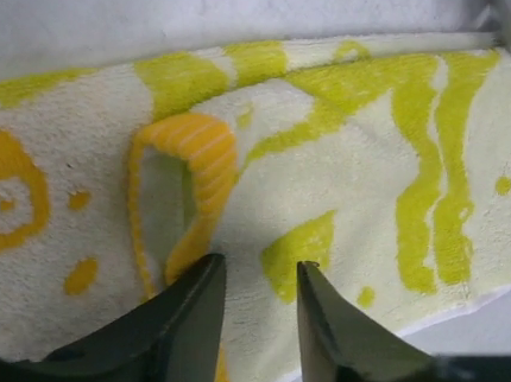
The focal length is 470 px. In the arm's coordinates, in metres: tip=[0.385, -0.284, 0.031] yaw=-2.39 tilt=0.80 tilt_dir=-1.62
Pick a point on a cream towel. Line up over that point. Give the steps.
Cream towel: at (380, 167)
Going straight down, the gripper lands at: (251, 263)
Gap right in the picture ≈ 0.054 m
Gap up in the picture ≈ 0.024 m
Picture right, in the arm's axes = (cos(yaw), sin(yaw)) = (cos(-2.39), sin(-2.39)) = (-0.731, -0.683)
Picture up, in the arm's axes = (-sin(yaw), cos(yaw)) = (0.683, -0.731)
Move = gap right · picture right + gap up · picture up = 0.054 · (-0.731, -0.683) + 0.024 · (0.683, -0.731) = (-0.023, -0.054) m
Goal = tip + move = (0.385, -0.284) + (-0.023, -0.054) = (0.362, -0.338) m
Distance to move = √((-0.023)² + (-0.054)²) = 0.059 m
Lined up to begin with (within 0.02 m)? 0.059 ≥ 0.02, so no
